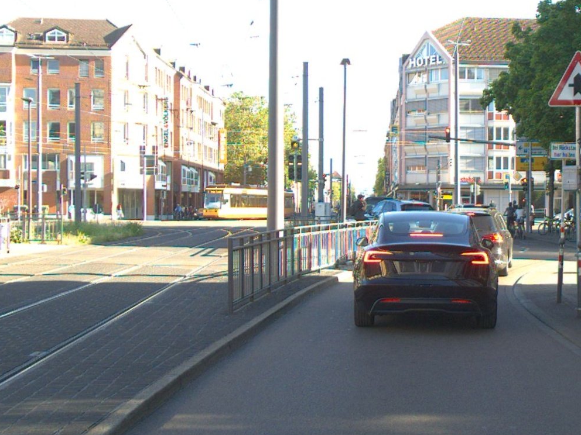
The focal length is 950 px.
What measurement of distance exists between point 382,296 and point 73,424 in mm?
5489

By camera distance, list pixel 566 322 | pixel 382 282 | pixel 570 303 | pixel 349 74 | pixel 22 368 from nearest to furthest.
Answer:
1. pixel 22 368
2. pixel 382 282
3. pixel 566 322
4. pixel 570 303
5. pixel 349 74

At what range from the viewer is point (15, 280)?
18458mm

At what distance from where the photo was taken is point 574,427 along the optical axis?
648 cm

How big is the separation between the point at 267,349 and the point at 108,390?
2841 mm

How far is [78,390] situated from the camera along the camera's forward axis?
7576 millimetres

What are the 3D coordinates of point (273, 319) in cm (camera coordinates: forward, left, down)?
(1242, 22, 127)

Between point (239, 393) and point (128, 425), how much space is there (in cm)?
152

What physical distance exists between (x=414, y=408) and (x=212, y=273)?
504 inches

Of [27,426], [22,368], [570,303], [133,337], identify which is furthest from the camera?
[570,303]

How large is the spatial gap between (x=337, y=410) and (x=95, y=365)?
264 centimetres

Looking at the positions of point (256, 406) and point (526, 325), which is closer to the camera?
point (256, 406)

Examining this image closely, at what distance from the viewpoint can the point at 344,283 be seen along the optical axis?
60.9 feet

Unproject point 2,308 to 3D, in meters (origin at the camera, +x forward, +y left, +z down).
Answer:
(13.60, 3.93, 1.19)

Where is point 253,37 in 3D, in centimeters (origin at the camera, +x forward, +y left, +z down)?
(2639, 102, -476)

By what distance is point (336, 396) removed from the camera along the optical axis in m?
7.73

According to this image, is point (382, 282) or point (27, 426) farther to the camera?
point (382, 282)

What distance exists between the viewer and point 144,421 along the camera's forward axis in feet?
22.4

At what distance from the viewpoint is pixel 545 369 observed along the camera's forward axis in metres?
8.73

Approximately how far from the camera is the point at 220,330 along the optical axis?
10838 mm

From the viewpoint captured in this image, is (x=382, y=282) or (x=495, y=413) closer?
(x=495, y=413)

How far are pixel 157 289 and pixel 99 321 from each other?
4723mm

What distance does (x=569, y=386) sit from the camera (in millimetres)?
7937
